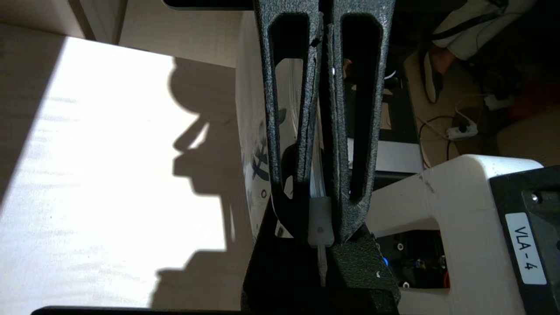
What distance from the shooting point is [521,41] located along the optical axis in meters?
1.530

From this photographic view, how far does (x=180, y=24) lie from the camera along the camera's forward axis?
3.933ft

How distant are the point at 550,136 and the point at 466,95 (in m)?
0.455

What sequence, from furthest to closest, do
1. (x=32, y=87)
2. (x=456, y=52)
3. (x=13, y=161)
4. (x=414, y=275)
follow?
(x=456, y=52), (x=414, y=275), (x=32, y=87), (x=13, y=161)

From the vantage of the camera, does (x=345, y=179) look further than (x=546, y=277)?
No

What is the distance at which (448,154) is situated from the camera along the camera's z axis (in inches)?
56.56

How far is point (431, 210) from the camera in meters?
0.238

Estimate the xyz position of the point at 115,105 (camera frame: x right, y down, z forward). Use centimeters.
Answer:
(-15.8, -5.5, 27.2)

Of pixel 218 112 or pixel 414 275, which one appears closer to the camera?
pixel 218 112

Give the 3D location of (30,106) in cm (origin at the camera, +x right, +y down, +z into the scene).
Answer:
(-22.2, -4.9, 25.1)

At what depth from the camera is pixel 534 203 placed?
173 mm

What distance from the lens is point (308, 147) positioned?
0.239 feet

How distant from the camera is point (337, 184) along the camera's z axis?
73mm

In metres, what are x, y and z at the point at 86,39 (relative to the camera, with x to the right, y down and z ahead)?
(-0.197, -0.126, 0.289)

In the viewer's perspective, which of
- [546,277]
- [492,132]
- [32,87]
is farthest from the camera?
[492,132]

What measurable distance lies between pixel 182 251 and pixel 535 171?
10.31 inches

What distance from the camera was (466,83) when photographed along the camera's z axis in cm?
166.5

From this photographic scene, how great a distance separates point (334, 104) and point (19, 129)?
0.961 feet

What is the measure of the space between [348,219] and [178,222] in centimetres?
21.3

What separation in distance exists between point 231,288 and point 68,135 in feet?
0.651

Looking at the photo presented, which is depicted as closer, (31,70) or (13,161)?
(13,161)

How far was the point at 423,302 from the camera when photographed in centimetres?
24.1

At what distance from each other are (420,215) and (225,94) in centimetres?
22.7
